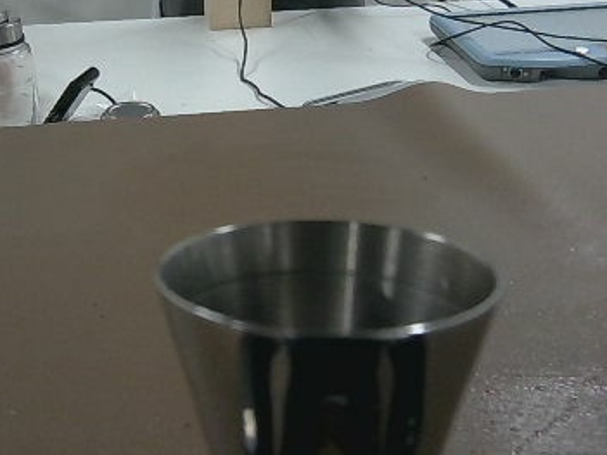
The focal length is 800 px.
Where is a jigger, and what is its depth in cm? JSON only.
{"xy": [376, 364], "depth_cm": 16.0}
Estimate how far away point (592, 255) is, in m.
0.410
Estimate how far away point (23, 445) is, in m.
0.295
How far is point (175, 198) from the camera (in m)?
0.477
